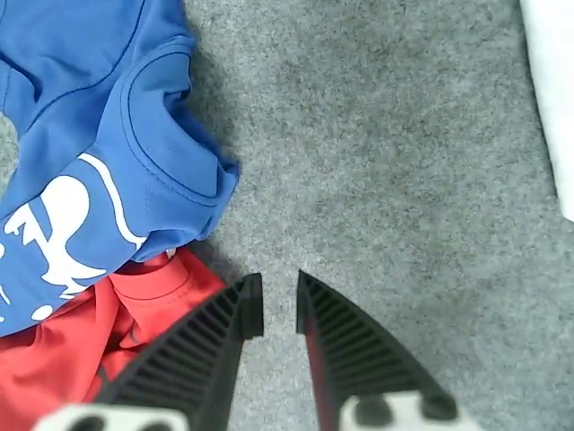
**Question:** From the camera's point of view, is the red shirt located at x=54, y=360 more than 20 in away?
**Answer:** no

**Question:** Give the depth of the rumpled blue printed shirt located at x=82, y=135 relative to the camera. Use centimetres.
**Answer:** ~21.4 cm

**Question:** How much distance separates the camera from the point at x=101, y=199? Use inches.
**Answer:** ~7.7 in

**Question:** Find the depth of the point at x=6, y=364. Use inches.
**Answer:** ~8.4 in

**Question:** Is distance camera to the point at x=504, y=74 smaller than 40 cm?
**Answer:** yes

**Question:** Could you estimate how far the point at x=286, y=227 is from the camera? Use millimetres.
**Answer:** ~249 mm

